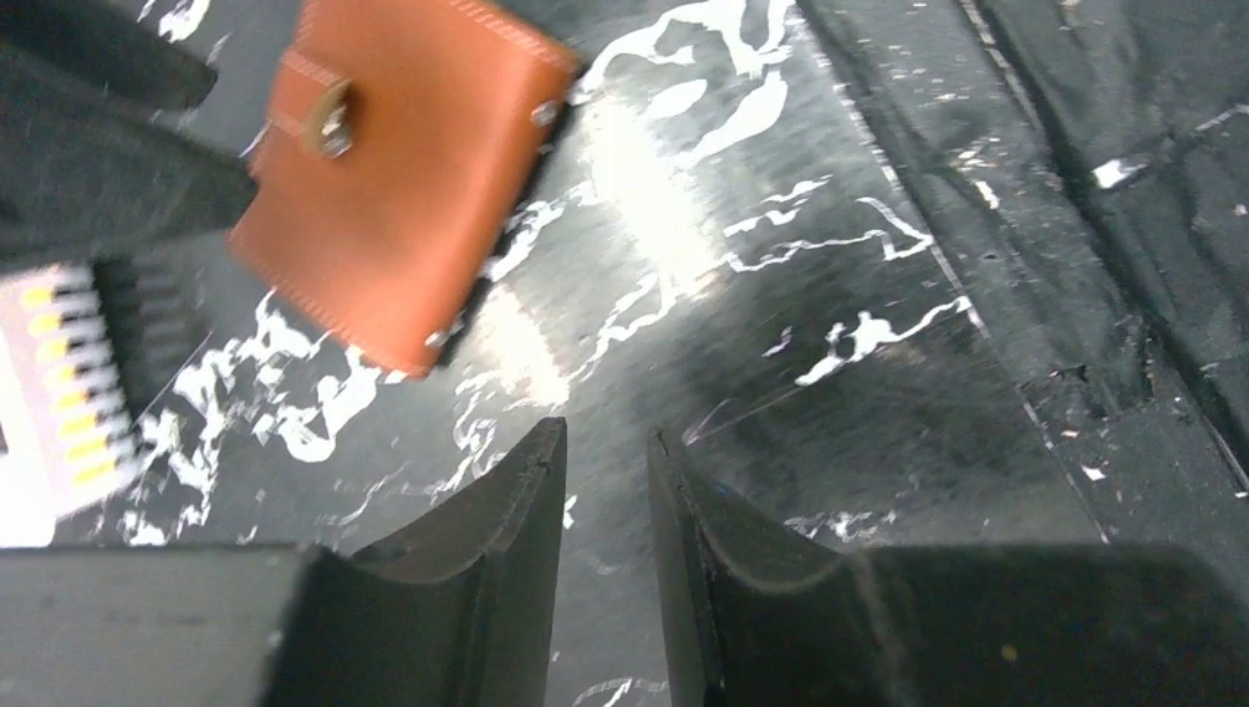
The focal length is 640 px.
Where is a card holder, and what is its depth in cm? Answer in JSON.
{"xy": [423, 84], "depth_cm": 17.3}
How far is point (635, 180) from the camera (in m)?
0.173
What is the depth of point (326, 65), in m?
0.180
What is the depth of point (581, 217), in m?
0.180
